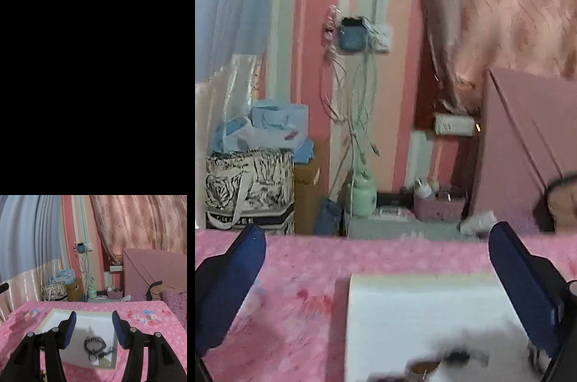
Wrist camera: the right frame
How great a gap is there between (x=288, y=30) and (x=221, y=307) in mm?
1022

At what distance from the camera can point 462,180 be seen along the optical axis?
118.8 centimetres

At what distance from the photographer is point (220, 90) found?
0.68 metres

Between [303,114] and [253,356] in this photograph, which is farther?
[303,114]

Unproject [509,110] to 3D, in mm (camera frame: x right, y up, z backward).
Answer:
(434, 269, -970)

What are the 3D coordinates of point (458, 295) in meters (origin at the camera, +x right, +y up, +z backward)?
(0.104, -0.154, -0.413)

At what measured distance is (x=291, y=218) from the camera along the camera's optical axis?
0.77m

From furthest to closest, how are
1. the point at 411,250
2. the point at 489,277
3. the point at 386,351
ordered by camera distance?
the point at 411,250, the point at 489,277, the point at 386,351

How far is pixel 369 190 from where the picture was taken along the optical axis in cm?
109.8

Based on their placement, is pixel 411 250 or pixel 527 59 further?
pixel 527 59

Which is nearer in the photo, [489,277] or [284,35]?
[489,277]

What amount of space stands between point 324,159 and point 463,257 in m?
0.72

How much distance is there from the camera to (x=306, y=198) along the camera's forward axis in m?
0.87

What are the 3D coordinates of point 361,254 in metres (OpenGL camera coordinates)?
(-0.038, -0.100, -0.472)

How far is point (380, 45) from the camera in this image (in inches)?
36.01

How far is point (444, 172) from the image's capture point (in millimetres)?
1176

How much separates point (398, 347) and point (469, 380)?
9.4cm

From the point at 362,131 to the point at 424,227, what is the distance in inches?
16.18

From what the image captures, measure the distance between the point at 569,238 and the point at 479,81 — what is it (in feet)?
2.26

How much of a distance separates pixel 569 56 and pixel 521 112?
0.36m

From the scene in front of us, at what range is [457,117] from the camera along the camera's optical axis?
3.409 ft

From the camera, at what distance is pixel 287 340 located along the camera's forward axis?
0.32m

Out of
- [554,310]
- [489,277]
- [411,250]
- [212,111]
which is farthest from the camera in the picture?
[212,111]
